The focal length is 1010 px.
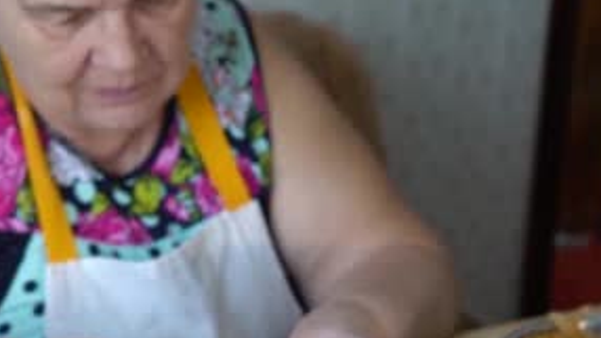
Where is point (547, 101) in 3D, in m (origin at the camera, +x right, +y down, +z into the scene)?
(0.60, -0.16, 2.51)

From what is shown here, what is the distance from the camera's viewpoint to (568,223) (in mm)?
3537

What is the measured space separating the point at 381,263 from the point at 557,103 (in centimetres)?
142

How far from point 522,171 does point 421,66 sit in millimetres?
433

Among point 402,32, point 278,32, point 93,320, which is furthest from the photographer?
point 402,32

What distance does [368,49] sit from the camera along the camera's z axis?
223 cm

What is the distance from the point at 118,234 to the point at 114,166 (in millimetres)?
90

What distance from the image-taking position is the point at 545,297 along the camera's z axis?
8.87 feet

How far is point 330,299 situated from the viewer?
1.17 meters

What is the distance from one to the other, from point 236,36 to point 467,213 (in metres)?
1.25

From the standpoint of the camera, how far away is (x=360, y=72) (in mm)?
1814

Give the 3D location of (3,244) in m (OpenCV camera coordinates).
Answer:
(-0.35, 0.09, 1.18)

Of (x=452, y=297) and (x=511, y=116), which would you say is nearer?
(x=452, y=297)

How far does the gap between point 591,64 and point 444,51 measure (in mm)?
1178

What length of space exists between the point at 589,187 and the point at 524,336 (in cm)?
260

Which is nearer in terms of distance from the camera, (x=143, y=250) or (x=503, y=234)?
(x=143, y=250)

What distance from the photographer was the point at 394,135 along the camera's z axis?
2.34 m

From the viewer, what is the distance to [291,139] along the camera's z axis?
4.44ft

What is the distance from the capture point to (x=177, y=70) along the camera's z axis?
1.17 meters

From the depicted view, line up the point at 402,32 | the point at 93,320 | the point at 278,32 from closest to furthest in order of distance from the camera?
the point at 93,320 → the point at 278,32 → the point at 402,32

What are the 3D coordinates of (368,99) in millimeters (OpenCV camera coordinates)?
(121, -122, 1819)

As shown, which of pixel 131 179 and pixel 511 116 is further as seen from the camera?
pixel 511 116

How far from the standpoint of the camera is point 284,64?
1.41m
